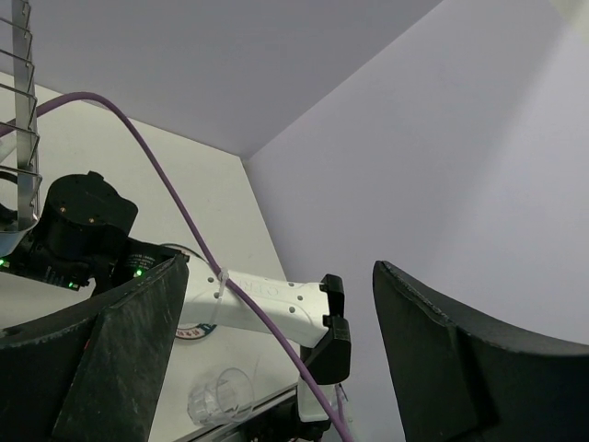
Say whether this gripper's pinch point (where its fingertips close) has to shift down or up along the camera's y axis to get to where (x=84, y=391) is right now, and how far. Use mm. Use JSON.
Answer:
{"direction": "down", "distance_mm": 19}

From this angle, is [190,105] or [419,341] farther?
[190,105]

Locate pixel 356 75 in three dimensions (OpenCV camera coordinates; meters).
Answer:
(0.181, -0.421, 1.025)

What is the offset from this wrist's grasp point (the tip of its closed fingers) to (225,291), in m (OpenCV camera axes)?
(-0.067, 0.056, 0.241)

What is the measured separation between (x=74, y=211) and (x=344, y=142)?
0.832 metres

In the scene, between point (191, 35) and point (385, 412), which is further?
point (385, 412)

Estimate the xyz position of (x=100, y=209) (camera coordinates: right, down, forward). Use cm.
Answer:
(-16.9, -1.2, 31.4)

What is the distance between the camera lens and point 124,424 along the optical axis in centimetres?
9.7

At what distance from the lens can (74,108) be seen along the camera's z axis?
29.38 inches

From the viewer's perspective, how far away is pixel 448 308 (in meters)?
0.091

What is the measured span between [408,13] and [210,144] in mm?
637

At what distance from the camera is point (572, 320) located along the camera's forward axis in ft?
2.329

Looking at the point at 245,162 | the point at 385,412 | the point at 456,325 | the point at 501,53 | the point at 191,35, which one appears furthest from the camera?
the point at 245,162

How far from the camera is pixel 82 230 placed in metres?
0.303

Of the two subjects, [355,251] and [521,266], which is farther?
[355,251]

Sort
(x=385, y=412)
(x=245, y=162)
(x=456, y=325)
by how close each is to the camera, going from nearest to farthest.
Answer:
(x=456, y=325), (x=385, y=412), (x=245, y=162)

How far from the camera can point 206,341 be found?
28.01 inches

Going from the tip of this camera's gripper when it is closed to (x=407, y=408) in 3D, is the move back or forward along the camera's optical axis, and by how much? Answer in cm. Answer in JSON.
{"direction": "back", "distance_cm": 4.3}

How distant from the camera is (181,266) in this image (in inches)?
5.83

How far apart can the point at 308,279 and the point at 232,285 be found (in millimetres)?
686

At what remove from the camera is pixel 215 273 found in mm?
404

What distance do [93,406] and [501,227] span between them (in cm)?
87.4

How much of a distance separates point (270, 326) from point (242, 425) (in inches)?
15.54

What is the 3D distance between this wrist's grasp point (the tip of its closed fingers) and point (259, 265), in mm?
834

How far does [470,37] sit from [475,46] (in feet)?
0.091

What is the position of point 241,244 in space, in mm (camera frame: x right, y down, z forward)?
(-137, 56, 958)

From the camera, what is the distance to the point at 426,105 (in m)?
0.907
